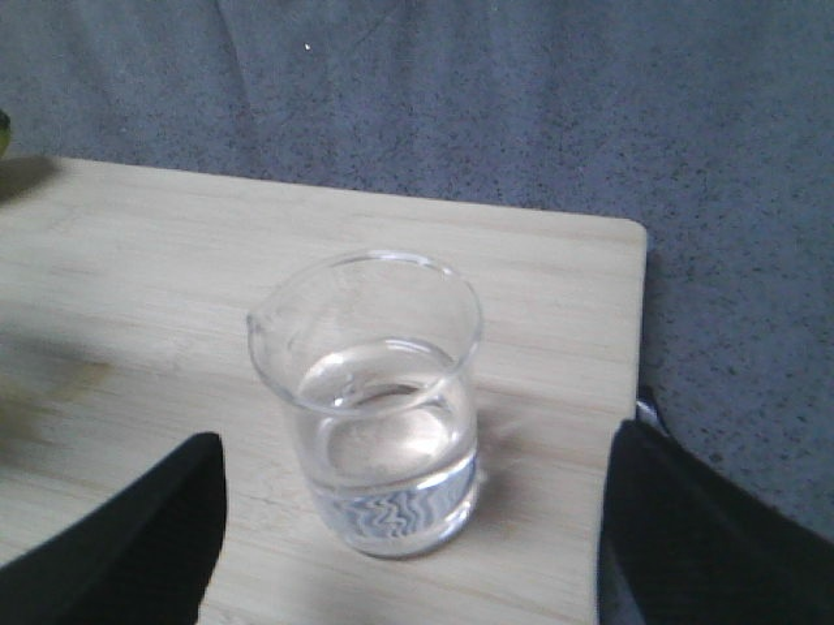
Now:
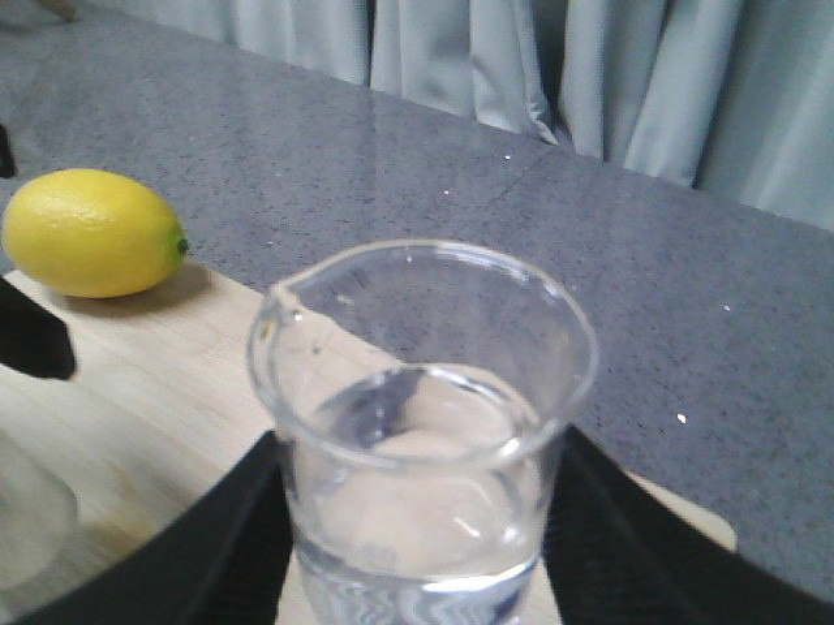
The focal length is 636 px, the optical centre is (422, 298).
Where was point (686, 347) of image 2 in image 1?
[575, 115]
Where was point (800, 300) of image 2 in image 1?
[680, 53]
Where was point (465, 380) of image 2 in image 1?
moved
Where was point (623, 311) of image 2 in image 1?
[508, 103]
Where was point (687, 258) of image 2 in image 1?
[563, 45]
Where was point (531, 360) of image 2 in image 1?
moved
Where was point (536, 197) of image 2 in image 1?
[401, 30]
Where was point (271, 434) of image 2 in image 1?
on the gripper
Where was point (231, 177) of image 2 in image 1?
[69, 85]
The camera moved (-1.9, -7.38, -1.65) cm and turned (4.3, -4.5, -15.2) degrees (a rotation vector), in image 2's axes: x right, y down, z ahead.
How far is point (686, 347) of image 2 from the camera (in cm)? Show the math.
Match in image 1: (575, 115)
Lens distortion: small
With the camera's turn undone = (575, 115) rotated by (-4.3, 4.5, 15.2) degrees = (663, 214)
Shift in y = 214 - 347 = -133 px
Pixels from centre = 214 - 298 = -84 px
Depth = (focal length × move down - pixels from centre × move ahead) / shift = (636 × (-7.38) - (-84) × (-1.65)) / (-133) = (-4693.68 - 138.6) / (-133) = -4832.28 / (-133) = 36.3 cm
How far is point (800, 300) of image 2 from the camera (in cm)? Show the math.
Match in image 1: (680, 53)
Lens distortion: small
With the camera's turn undone = (680, 53) rotated by (-4.3, 4.5, 15.2) degrees = (784, 181)
Shift in y = 181 - 300 = -119 px
Pixels from centre = 181 - 298 = -117 px
Depth = (focal length × move down - pixels from centre × move ahead) / shift = (636 × (-7.38) - (-117) × (-1.65)) / (-119) = (-4693.68 - 193.05) / (-119) = -4886.73 / (-119) = 41.1 cm
